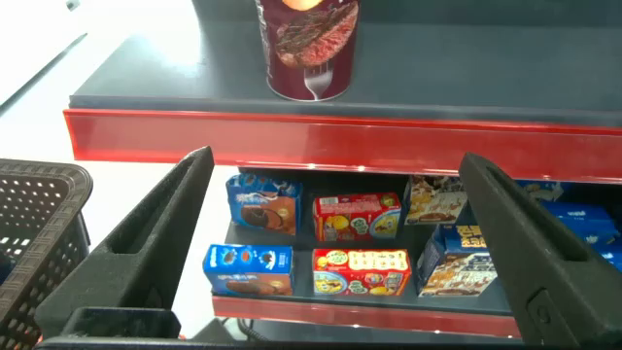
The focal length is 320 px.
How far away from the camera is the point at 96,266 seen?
0.073 metres

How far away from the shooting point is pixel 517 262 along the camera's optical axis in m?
0.090

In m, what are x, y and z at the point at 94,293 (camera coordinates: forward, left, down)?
(0.067, 0.047, 0.025)

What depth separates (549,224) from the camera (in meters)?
0.088

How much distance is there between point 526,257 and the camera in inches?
3.38

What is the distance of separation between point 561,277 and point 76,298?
10.9 cm

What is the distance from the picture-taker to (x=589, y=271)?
74 mm

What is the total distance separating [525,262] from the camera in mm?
86

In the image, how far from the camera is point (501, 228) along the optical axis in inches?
3.85

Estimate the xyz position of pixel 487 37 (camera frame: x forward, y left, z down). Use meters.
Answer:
(0.283, -0.160, -0.127)

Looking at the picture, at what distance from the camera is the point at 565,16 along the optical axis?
12.20 inches

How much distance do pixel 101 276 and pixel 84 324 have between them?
0.039 feet

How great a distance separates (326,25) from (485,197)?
0.131 m
